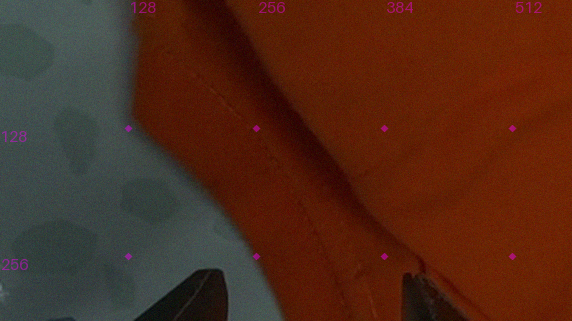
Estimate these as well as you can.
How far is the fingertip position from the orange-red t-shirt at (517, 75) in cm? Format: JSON {"result_cm": 9.9}
